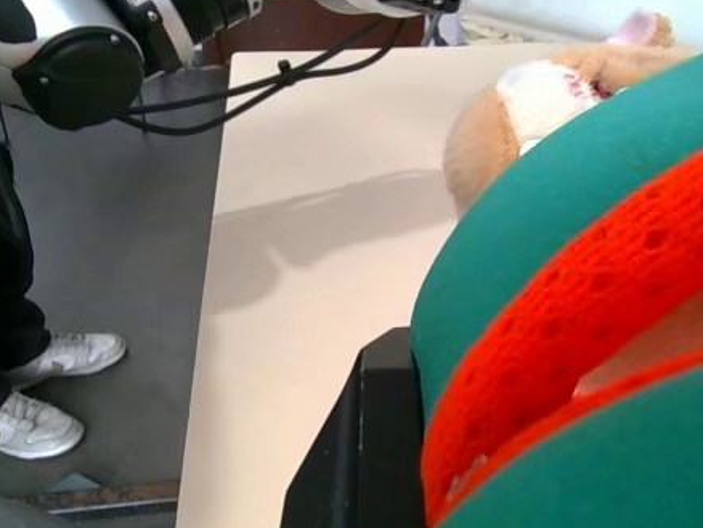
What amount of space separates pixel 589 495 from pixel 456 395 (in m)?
0.016

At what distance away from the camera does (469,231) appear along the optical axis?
0.070m

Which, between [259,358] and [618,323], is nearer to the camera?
[618,323]

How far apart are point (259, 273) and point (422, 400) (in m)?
0.324

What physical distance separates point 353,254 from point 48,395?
3.017 ft

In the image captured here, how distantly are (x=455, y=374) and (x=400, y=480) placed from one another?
0.012 meters

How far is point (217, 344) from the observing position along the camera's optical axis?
0.344 m

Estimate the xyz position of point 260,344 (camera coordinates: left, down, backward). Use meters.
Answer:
(0.049, 0.044, -0.344)

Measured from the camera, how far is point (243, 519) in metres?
0.270

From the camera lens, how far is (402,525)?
0.197ft

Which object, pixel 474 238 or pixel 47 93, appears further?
pixel 47 93

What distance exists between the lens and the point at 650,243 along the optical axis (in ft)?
0.182

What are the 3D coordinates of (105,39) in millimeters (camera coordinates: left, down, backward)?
(121, -110, -320)

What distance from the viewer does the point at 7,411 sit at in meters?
1.000

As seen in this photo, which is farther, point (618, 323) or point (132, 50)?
point (132, 50)

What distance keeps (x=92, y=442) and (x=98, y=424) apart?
0.034m

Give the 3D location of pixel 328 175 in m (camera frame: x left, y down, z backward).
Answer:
(0.016, -0.063, -0.462)

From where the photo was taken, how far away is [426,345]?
0.071 metres

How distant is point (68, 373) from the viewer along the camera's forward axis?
1127 mm

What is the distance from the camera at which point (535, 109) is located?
139 millimetres

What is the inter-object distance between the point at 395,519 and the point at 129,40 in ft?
1.065
